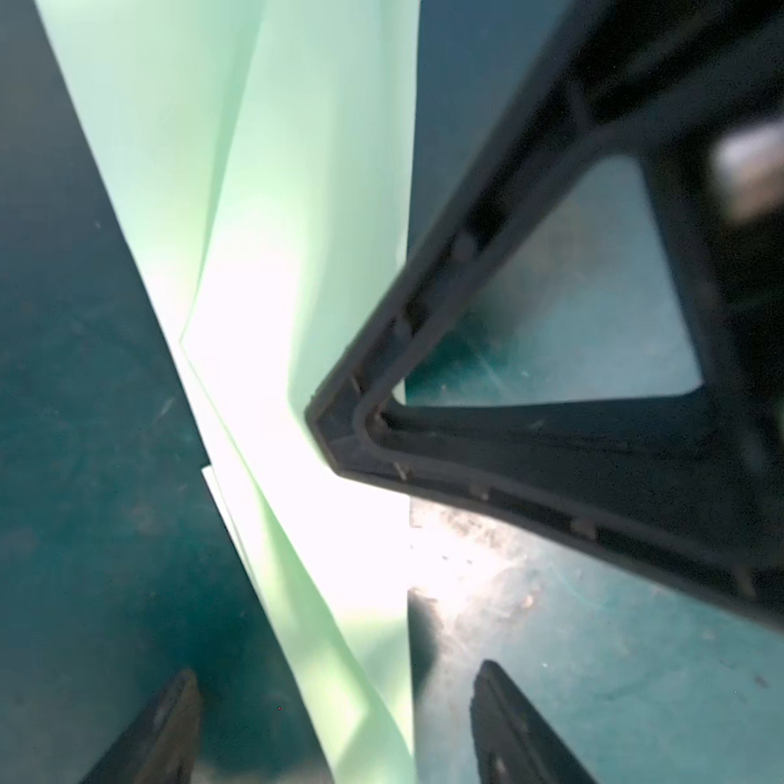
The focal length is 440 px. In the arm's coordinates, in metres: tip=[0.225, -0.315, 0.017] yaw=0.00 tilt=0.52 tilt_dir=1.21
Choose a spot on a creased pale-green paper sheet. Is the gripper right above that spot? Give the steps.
Creased pale-green paper sheet: at (300, 204)
Spot straight below the gripper: (326, 645)
Error right in the picture ~ -0.007 m
Error up in the picture ~ 0.094 m
Picture right, in the arm's axes = (cos(yaw), sin(yaw)) = (cos(0.00), sin(0.00)) = (1.000, 0.000)
Picture up, in the arm's axes = (-sin(yaw), cos(yaw)) = (0.000, 1.000)
Move = error right * picture right + error up * picture up = -0.007 * (1.000, 0.000) + 0.094 * (0.000, 1.000) = (-0.007, 0.094) m
New position = tip + move = (0.225, -0.315) + (-0.007, 0.094) = (0.218, -0.221) m
Length of the move = sqrt((-0.007)**2 + 0.094**2) = 0.094 m
Lined up (within 0.02 m)? 0.094 >= 0.02, so no
